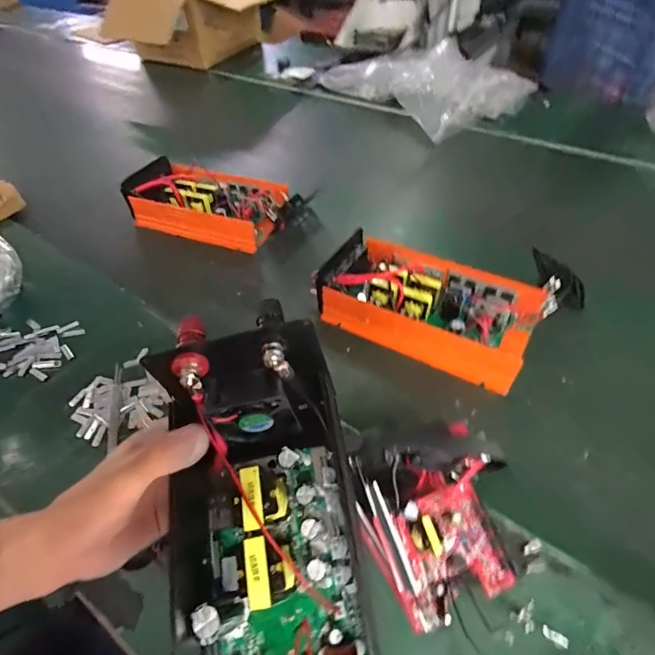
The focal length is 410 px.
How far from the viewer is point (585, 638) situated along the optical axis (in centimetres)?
32.9

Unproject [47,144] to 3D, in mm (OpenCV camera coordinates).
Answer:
(-1012, -656, 1471)

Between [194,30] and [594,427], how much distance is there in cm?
136.4

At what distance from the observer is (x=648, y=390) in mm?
510

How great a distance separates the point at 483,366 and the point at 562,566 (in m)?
0.214

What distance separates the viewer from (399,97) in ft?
3.184

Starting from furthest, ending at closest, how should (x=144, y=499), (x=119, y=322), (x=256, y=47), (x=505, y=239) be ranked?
(x=256, y=47), (x=505, y=239), (x=119, y=322), (x=144, y=499)

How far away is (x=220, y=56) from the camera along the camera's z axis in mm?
1322

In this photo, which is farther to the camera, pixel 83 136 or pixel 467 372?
pixel 83 136

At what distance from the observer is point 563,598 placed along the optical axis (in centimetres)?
33.9

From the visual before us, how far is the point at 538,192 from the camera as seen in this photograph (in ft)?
3.577

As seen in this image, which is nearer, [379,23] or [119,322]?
[119,322]

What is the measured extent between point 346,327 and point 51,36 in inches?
82.86

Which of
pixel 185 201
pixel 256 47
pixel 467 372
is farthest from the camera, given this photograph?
pixel 256 47

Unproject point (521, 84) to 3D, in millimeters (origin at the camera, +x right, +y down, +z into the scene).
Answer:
(447, -559, 1008)

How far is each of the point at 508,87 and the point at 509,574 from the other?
3.309ft

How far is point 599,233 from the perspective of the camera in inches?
45.66

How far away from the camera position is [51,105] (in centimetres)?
137.6

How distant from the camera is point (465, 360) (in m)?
0.509

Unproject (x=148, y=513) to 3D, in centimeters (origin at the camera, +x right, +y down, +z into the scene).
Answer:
(-12.0, 12.5, 26.2)

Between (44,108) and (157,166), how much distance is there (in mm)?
974

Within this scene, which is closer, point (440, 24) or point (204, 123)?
point (440, 24)

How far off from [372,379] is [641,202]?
0.939m
